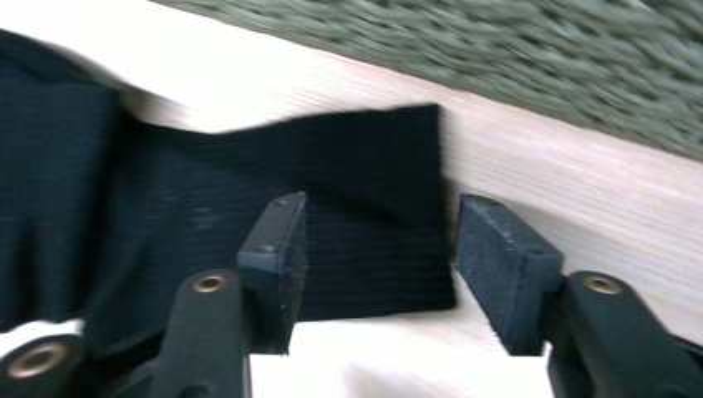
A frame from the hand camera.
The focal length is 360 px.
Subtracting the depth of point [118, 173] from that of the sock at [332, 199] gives -2.2 centimeters.
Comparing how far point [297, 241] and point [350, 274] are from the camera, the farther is point [350, 274].
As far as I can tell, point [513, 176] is 12.7 centimeters from the camera.
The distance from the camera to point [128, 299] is 12.8 centimeters.
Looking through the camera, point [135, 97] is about 15.3 centimeters away.
